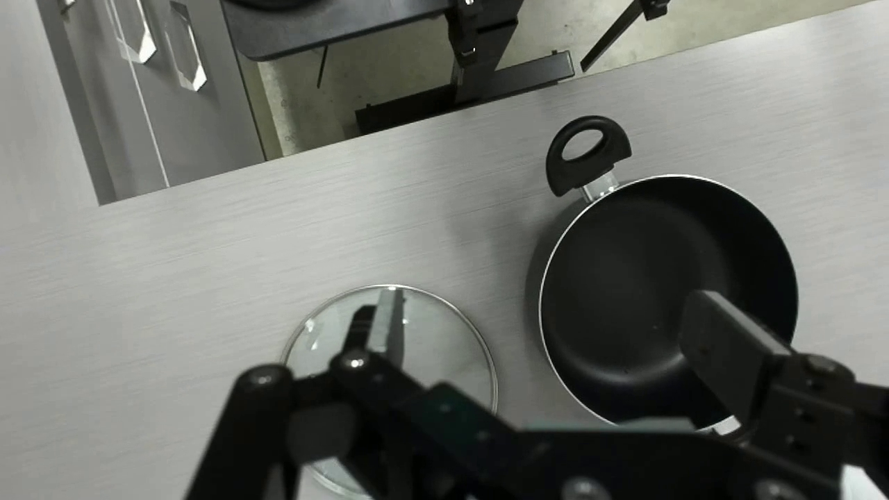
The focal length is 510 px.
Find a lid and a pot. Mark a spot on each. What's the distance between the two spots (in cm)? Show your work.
Lid: pixel (446, 353), depth ≈ 57.7 cm
Pot: pixel (662, 237), depth ≈ 55.3 cm
Gap in the image plane ≈ 26.8 cm
Depth gap = 57.7 - 55.3 = 2.4 cm
Distance = sqrt(gap in the image plane^2 + depth gap^2) = sqrt(26.8^2 + 2.4^2) = 26.9 cm
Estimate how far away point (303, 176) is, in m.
0.570
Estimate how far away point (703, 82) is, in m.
0.565
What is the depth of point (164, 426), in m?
0.589
